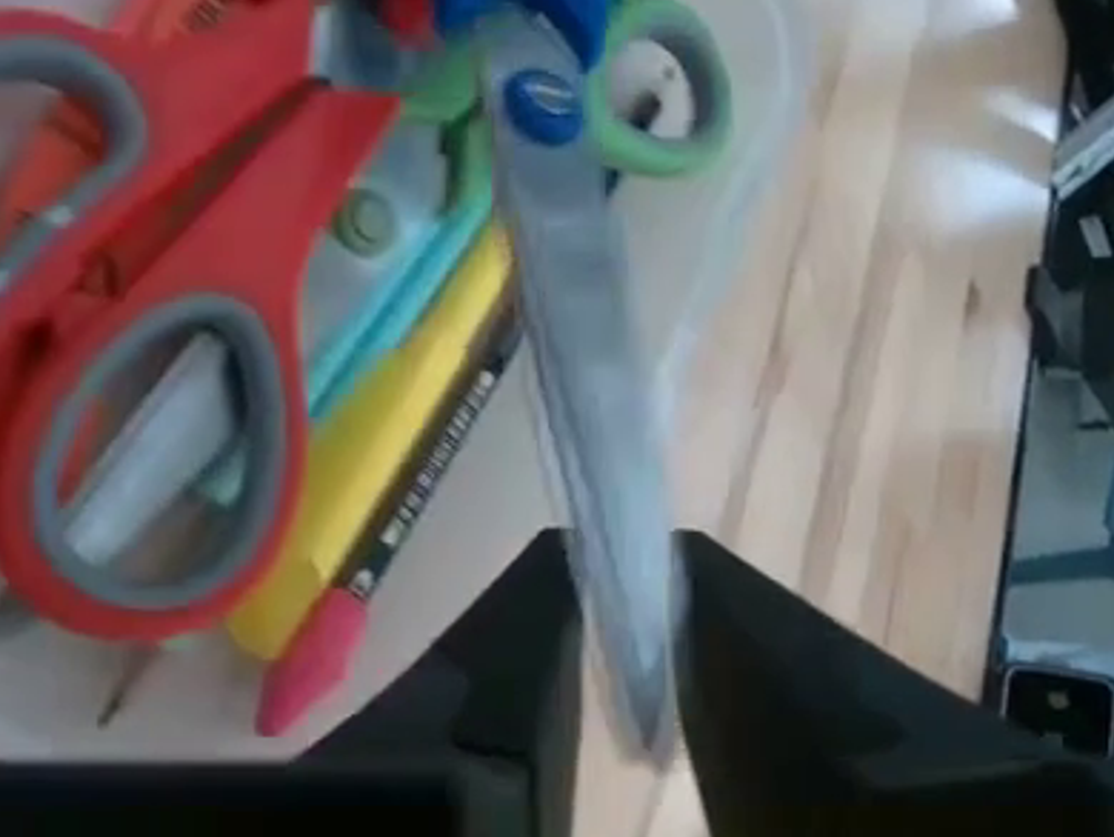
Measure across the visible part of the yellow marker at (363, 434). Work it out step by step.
Actual size ≈ 1.5 cm
Edges: (332, 415), (408, 462)
Size in pixels = sqrt((408 - 332)^2 + (462 - 415)^2) = 89 px
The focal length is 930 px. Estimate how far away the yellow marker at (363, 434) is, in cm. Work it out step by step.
Depth = focal length * actual size / size in pixels = 930 * 1.5 / 89 = 15.7 cm
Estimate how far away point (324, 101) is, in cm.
13.7
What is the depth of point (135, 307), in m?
0.118
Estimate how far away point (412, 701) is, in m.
0.066
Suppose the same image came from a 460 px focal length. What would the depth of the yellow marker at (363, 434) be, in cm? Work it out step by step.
Depth = focal length * actual size / size in pixels = 460 * 1.5 / 89 = 7.8 cm
